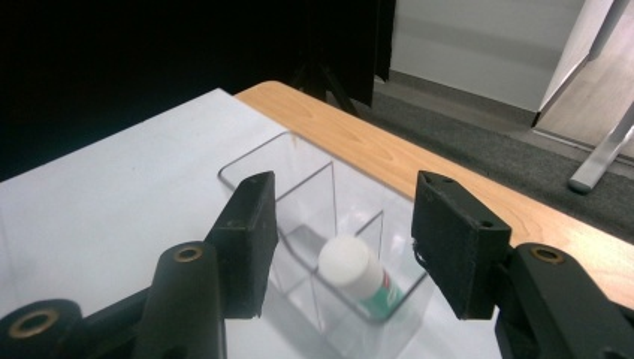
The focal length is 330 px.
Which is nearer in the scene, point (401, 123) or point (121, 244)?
point (121, 244)

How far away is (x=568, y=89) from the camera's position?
1.650 m

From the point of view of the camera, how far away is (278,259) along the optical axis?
0.195m

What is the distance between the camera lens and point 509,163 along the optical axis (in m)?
1.299

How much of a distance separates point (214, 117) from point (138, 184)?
0.141 meters

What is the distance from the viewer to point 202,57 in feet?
3.325

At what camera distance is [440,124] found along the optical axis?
152.8 centimetres

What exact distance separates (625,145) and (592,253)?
4.814ft

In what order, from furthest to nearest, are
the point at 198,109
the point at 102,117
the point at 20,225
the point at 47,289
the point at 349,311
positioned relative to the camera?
the point at 102,117 → the point at 198,109 → the point at 20,225 → the point at 47,289 → the point at 349,311

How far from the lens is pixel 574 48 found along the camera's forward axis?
1.380 metres

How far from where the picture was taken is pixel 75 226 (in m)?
0.311

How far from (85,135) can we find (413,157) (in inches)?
33.66

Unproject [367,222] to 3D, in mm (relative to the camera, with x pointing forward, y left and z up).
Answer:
(210, -33, -28)

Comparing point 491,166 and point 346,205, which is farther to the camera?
point 491,166

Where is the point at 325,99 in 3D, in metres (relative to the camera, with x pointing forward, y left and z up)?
(1.517, -0.041, 0.371)

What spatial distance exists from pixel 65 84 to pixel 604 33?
7.848 feet

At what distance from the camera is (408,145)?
1.308 ft

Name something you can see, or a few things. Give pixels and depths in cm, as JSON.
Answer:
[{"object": "small bottle", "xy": [358, 274], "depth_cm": 14.7}]
